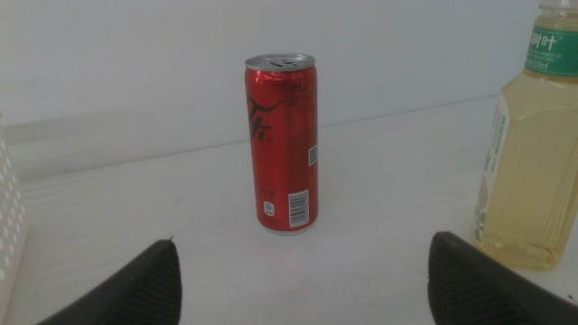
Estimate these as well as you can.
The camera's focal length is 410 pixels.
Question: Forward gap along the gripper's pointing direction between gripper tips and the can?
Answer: 7.5 inches.

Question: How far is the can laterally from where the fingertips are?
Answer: 0.4 inches to the left.

